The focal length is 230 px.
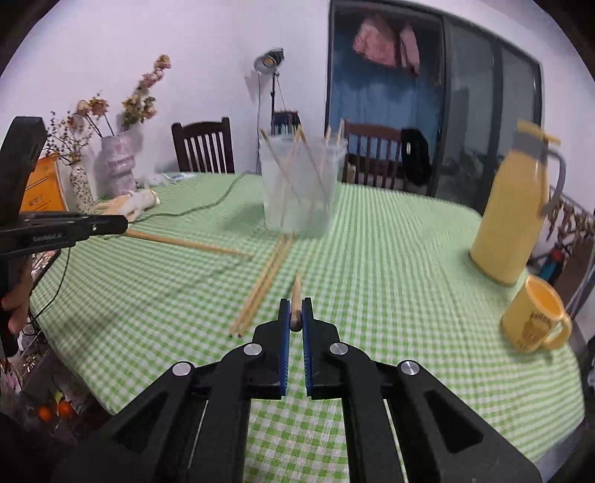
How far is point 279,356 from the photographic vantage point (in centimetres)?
7.7

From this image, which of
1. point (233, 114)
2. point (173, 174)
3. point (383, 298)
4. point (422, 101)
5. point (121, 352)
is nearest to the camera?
point (121, 352)

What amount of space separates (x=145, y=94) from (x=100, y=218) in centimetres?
97.8

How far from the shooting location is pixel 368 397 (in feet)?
0.176

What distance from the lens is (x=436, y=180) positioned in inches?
72.44

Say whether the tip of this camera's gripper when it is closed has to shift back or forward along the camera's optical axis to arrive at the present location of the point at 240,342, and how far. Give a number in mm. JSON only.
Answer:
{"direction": "forward", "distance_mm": 107}

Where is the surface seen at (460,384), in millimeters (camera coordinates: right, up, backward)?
(186, -156, -171)

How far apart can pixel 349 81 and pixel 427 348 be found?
331.5cm

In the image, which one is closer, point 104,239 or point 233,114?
point 104,239

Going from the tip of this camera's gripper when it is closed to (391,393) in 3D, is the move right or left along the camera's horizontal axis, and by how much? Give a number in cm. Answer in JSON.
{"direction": "right", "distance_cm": 3.2}

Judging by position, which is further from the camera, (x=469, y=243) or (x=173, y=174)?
(x=173, y=174)

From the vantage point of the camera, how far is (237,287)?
312 mm

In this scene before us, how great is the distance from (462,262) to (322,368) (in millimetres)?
446

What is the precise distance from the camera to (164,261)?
35.3 centimetres

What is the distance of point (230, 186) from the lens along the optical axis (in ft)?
2.302

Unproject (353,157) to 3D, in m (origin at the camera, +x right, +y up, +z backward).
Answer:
(0.825, 1.268, -3.052)

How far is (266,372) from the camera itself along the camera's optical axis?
7.1cm

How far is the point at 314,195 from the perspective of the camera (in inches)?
15.46

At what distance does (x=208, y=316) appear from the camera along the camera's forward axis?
26.4 centimetres

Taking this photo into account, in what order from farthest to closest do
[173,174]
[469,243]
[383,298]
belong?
[173,174]
[469,243]
[383,298]

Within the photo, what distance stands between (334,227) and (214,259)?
25.1 centimetres

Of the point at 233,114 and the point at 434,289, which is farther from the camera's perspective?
the point at 233,114

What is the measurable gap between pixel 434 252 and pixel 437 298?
14.1cm

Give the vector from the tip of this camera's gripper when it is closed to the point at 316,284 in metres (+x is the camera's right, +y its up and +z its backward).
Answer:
(0.029, -0.018, -0.196)

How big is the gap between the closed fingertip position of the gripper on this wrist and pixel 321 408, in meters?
0.124

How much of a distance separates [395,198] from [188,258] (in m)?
0.607

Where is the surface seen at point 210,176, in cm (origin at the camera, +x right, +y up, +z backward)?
(-32.6, 26.7, -81.1)
